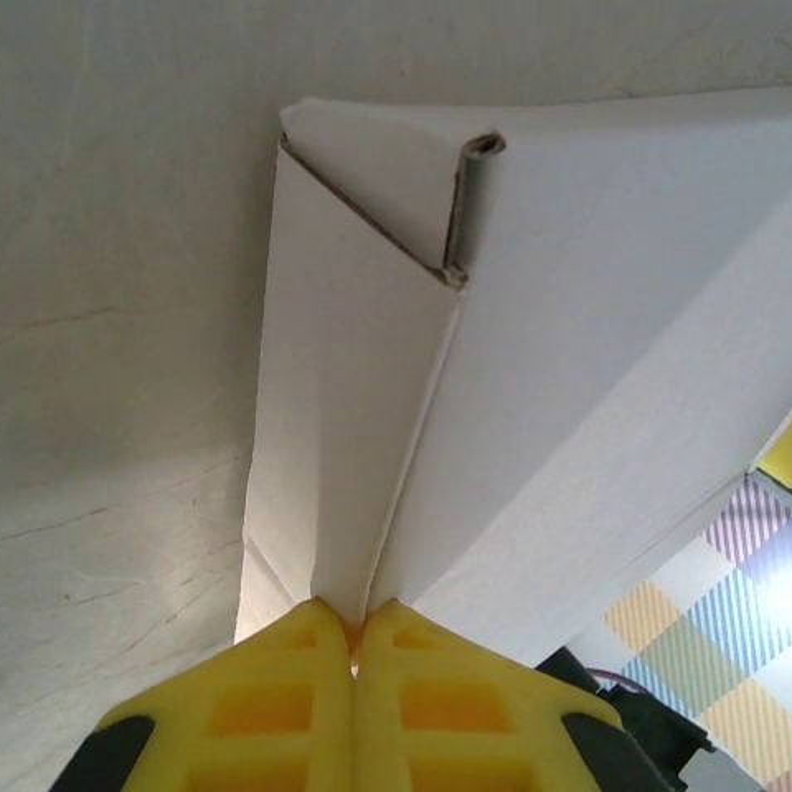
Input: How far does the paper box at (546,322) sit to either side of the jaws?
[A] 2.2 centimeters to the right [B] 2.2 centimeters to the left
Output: A
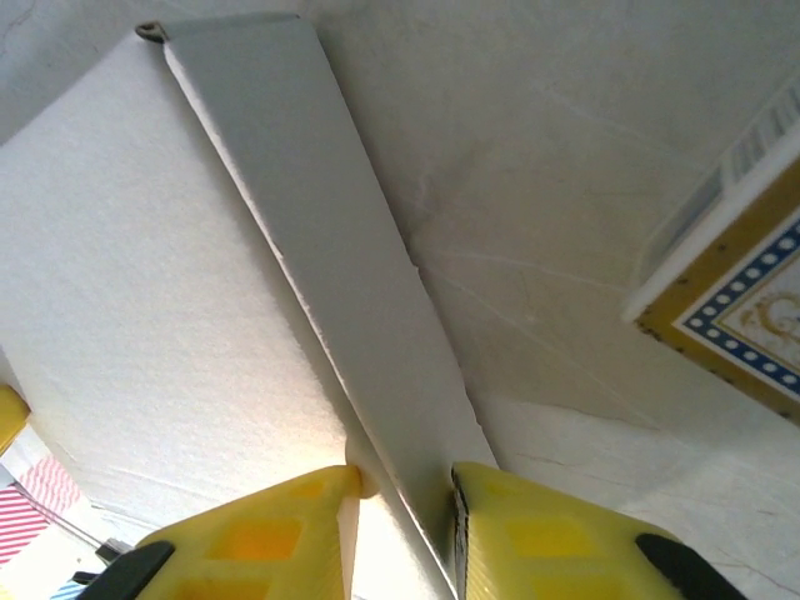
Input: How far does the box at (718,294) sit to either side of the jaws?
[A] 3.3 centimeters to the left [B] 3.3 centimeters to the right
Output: B
